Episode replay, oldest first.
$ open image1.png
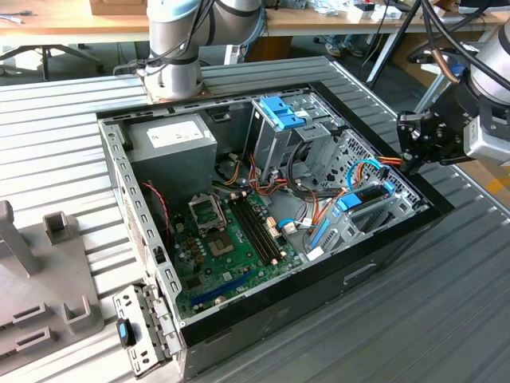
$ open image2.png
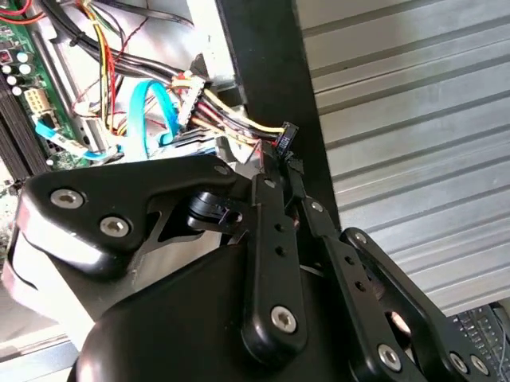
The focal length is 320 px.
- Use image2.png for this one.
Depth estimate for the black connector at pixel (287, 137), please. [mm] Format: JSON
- {"answer_mm": 159}
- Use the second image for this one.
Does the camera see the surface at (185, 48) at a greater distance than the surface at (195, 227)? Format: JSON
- {"answer": true}
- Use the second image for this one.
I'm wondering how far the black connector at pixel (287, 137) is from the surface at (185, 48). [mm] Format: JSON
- {"answer_mm": 199}
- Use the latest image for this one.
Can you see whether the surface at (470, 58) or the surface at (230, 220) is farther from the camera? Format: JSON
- {"answer": "surface at (470, 58)"}
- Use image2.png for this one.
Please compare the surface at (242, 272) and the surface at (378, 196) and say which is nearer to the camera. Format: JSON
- {"answer": "surface at (242, 272)"}
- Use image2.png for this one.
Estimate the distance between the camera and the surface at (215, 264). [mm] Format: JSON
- {"answer_mm": 79}
